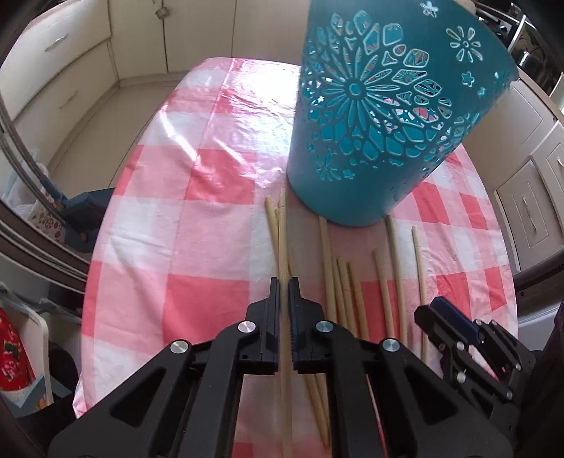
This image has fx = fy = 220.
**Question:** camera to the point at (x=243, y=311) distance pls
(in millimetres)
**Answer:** 125 millimetres from the camera.

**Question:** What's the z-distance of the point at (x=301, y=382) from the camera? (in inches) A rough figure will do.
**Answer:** Depth: 4 inches.

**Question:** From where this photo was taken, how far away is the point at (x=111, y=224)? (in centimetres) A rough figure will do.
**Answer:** I'd say 13 centimetres.

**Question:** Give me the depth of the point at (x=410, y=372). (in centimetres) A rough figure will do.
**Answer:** Estimated at 5 centimetres.

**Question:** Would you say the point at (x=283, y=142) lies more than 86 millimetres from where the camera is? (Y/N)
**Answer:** Y.

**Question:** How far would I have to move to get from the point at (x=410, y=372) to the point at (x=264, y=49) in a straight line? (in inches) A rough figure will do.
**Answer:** My estimate is 45 inches.

